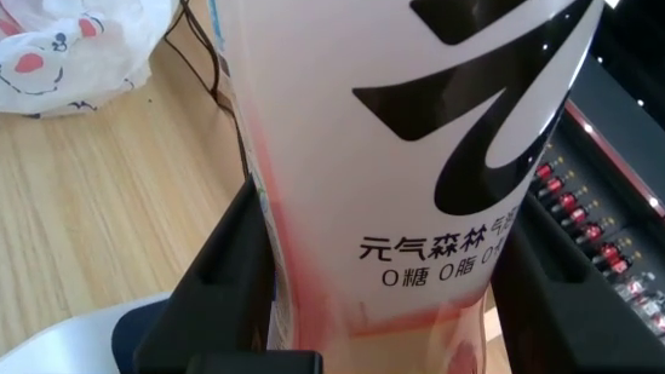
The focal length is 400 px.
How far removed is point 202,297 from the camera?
7.7 centimetres

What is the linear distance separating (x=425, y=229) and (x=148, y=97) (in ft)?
1.10

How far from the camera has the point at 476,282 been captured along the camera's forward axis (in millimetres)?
83

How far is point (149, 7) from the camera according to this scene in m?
0.28

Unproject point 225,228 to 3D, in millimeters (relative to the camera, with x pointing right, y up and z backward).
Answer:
(-24, -10, -93)

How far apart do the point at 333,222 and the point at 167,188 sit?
24.4cm

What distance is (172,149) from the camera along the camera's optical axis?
31.9 cm

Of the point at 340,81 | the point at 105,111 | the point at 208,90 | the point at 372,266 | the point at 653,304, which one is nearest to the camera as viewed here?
the point at 340,81

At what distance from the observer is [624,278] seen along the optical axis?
201.3 cm

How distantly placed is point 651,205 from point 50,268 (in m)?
2.49

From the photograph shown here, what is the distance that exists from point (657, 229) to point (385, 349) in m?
2.55

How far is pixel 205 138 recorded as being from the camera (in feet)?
1.23

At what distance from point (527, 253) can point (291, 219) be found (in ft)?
0.17

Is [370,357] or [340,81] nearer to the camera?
[340,81]

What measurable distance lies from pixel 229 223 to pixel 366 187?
44 mm

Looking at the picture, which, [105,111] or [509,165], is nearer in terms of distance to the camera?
[509,165]

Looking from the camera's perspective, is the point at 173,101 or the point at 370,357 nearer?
the point at 370,357

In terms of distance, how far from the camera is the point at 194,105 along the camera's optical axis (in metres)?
0.40

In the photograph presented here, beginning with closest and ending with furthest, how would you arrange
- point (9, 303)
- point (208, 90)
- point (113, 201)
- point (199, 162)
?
point (9, 303) < point (113, 201) < point (199, 162) < point (208, 90)

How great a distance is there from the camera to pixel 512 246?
0.09m

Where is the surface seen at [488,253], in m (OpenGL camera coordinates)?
(0.031, -0.013, -0.078)

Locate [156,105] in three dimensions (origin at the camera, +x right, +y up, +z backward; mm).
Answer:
(-149, 69, -343)

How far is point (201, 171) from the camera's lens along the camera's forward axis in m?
0.33
